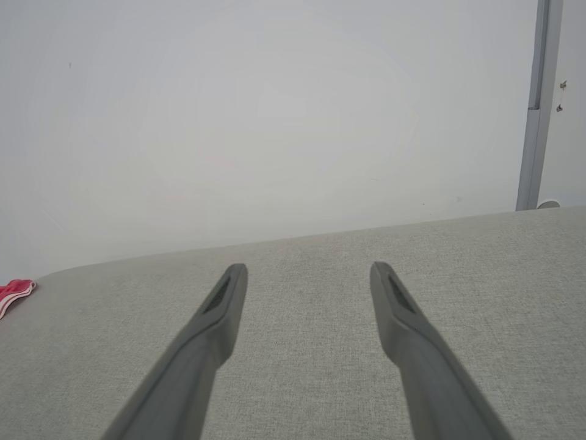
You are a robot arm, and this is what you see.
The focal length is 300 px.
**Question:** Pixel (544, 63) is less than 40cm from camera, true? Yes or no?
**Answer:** no

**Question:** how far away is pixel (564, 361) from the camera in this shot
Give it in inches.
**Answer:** Looks like 8.2in.

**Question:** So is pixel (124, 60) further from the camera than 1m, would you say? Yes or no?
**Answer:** no

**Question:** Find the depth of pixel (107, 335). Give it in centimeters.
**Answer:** It's about 36.0cm away.

